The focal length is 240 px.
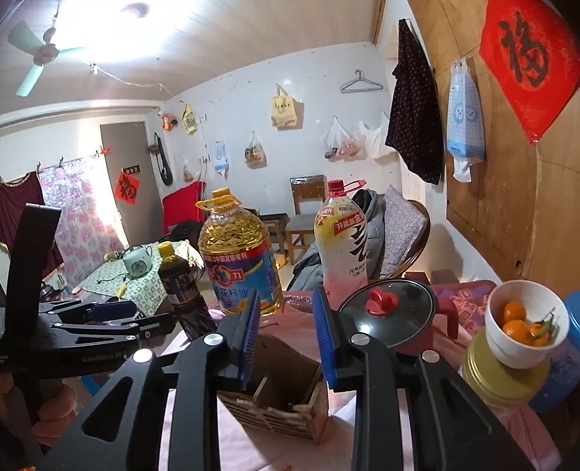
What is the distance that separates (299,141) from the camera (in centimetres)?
229.5

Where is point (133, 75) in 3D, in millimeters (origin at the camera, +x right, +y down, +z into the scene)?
(-1415, -1451, 1396)

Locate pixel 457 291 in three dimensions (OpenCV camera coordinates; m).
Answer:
(0.431, 0.144, 0.480)

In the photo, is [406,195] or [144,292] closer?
[144,292]

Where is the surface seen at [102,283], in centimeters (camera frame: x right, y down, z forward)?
(-156.2, 40.5, 147.5)

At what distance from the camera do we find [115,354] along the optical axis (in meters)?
0.102

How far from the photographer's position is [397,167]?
84.00 inches

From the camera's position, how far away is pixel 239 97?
2.244 metres

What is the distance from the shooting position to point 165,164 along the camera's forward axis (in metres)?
2.692

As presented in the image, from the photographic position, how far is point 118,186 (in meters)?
2.161

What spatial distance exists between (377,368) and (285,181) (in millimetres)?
2524

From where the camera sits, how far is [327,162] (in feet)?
7.593

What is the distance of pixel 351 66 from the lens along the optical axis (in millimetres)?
1843

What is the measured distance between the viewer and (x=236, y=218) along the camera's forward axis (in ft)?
1.607

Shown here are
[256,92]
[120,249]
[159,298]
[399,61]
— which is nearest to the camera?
[399,61]

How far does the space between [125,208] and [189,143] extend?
3.702 feet

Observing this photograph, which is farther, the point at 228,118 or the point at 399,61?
the point at 228,118

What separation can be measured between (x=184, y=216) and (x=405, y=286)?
2648mm

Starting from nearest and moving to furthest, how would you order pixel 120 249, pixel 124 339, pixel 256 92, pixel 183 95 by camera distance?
pixel 124 339, pixel 120 249, pixel 256 92, pixel 183 95

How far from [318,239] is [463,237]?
0.752 metres

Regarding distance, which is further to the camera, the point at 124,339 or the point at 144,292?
the point at 144,292

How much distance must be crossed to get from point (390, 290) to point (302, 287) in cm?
68.6

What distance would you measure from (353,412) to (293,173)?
2.352 metres
